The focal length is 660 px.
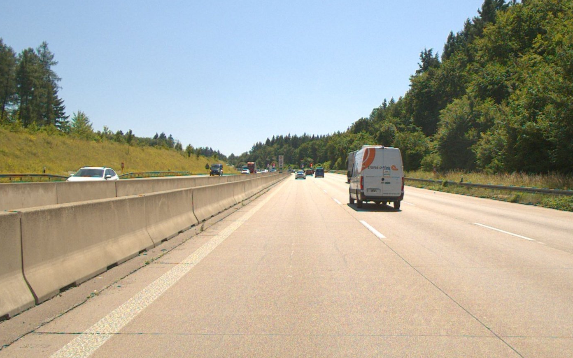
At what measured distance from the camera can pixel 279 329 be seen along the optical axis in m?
6.90

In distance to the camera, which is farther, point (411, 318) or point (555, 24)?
point (555, 24)

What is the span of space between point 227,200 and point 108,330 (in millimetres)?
21492

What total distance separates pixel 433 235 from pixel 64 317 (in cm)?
1194

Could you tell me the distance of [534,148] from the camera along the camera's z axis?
50287 millimetres

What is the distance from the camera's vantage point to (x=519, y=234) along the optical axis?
17.9m

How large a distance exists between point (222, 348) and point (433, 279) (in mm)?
5014

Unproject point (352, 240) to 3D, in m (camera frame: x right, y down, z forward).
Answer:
(1.59, 1.41, 15.99)

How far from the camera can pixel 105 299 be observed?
8.47 metres

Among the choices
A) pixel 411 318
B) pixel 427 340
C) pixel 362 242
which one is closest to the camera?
pixel 427 340

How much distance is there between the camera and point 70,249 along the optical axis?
9.15 metres

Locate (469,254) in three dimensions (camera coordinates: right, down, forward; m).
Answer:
(3.76, 1.47, 13.47)

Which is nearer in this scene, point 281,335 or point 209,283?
point 281,335

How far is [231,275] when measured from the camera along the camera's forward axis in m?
10.5

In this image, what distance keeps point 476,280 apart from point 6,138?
75.3 metres

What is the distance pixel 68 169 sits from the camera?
265 ft

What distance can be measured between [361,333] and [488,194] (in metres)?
41.3

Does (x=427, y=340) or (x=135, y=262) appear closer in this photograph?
(x=427, y=340)

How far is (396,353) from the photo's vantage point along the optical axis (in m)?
6.10

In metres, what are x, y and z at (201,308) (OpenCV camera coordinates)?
(-1.00, 1.46, 7.96)

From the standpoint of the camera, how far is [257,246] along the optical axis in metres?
14.6

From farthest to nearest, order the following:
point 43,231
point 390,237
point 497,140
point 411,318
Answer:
1. point 497,140
2. point 390,237
3. point 43,231
4. point 411,318

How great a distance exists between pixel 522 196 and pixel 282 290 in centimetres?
3224
